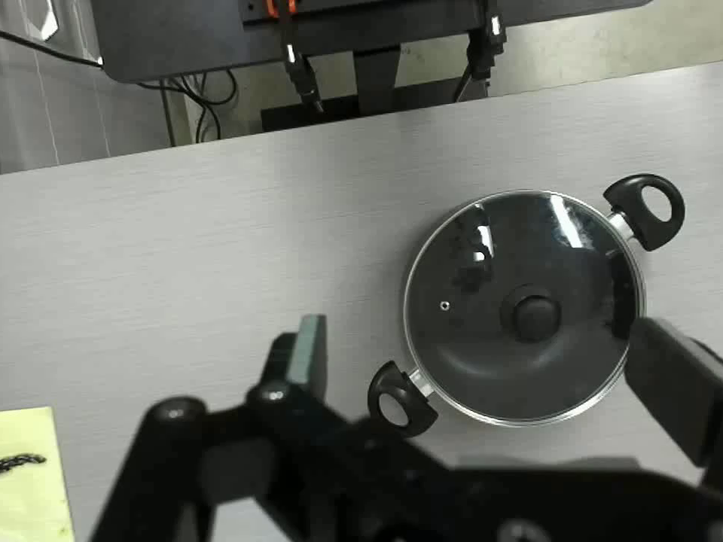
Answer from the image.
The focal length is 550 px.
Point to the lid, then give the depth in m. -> 490,361, 0.60 m
